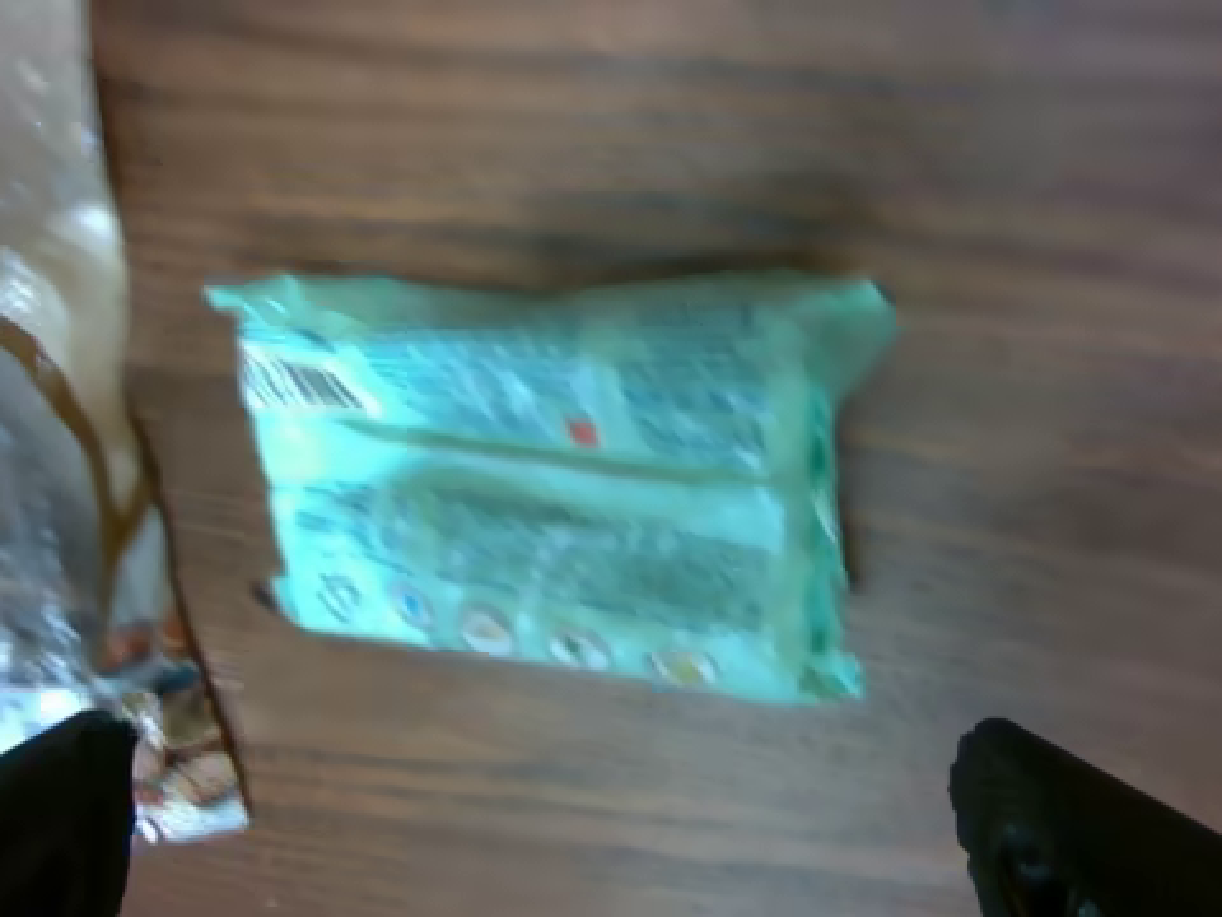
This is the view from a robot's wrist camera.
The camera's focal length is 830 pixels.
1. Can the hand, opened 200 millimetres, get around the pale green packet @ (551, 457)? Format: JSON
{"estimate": true}
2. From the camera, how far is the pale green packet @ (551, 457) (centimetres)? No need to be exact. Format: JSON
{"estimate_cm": 14}
